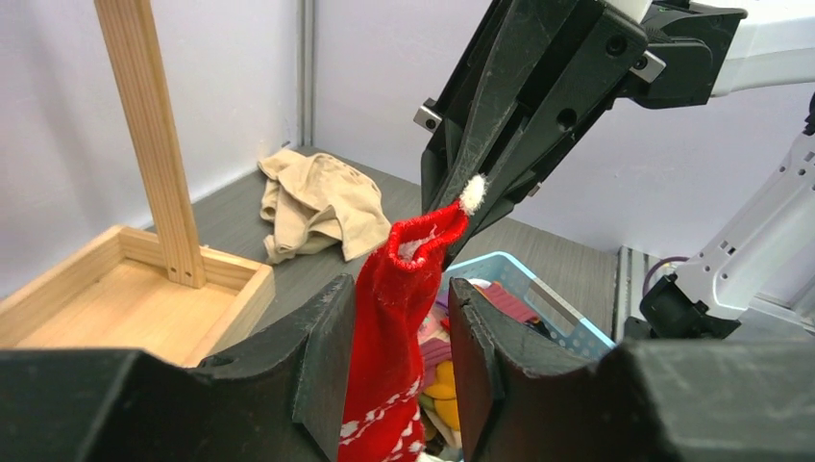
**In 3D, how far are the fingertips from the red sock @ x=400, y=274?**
17 mm

